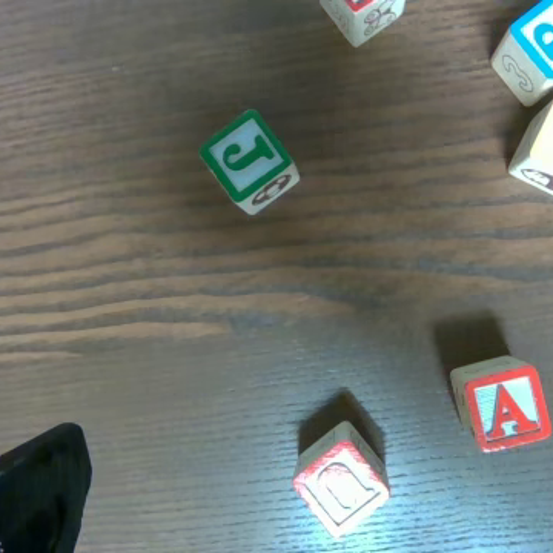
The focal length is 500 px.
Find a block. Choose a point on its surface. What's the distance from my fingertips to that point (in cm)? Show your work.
Where the fingertips would meet: at (318, 454), depth ≈ 9.5 cm
Block: at (245, 154), depth ≈ 20.4 cm
Forward = object depth - fingertip depth = 20.4 - 9.5 = 10.9 cm
Right of the fingertips ≈ -3.1 cm
Down from the fingertips ≈ -8.4 cm
Total distance = √(forward² + right² + down²) = √(10.9² + (-3.1)² + (-8.4)²) = 14.1 cm
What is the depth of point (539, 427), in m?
0.198
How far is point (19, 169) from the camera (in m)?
0.242
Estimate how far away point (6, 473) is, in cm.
7.5
